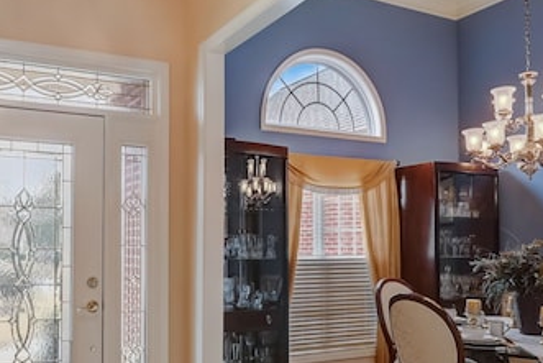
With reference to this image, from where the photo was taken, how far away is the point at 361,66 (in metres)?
5.63

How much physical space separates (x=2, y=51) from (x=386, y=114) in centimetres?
399

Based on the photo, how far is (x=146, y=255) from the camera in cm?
322

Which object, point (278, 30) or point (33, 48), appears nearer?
point (33, 48)

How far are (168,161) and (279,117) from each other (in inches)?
76.3

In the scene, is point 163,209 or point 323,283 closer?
point 163,209

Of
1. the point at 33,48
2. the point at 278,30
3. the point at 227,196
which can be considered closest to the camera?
the point at 33,48

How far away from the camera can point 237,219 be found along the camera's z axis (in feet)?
13.9

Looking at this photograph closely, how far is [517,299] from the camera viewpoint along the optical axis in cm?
358

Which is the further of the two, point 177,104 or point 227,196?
point 227,196

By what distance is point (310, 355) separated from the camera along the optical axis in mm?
4928

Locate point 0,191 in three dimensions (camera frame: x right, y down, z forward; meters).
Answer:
(-1.60, 0.05, 2.77)

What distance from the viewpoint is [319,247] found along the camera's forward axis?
5166mm

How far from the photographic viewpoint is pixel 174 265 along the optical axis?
10.8 ft

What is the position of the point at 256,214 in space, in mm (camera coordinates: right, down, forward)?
(-145, 288, 4349)

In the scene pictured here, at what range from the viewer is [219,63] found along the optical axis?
3.38 metres

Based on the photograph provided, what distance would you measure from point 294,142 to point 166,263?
2.24 meters

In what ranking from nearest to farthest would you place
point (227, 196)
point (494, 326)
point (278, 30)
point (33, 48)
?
point (33, 48) < point (494, 326) < point (227, 196) < point (278, 30)

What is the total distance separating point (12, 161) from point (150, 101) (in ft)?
3.30

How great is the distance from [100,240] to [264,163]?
1.75 m

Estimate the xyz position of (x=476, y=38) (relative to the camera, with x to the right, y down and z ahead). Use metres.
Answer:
(2.17, -1.53, 6.25)

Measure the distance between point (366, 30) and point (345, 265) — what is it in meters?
2.46

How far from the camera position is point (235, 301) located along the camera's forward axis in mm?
4142
